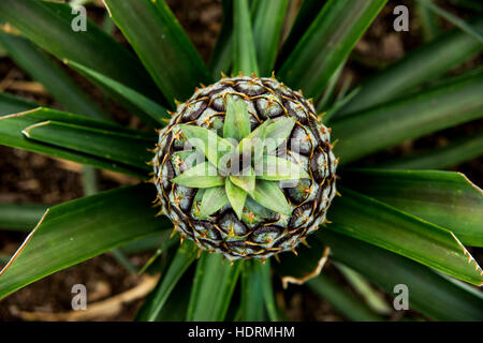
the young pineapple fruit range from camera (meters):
0.33
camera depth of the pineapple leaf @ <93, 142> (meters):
0.38
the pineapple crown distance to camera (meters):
0.33
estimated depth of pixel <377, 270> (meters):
0.41
